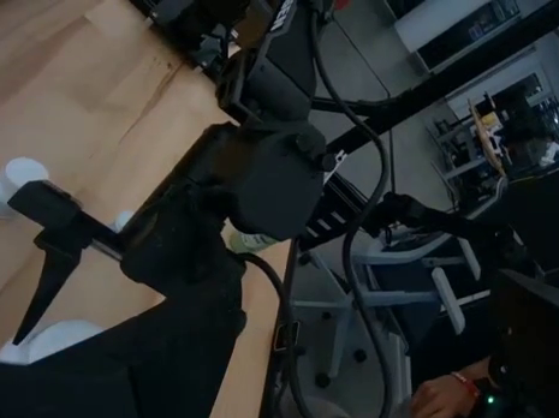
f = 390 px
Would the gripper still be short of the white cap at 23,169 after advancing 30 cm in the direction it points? no
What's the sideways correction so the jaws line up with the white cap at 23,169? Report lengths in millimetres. Something like 297 mm left.
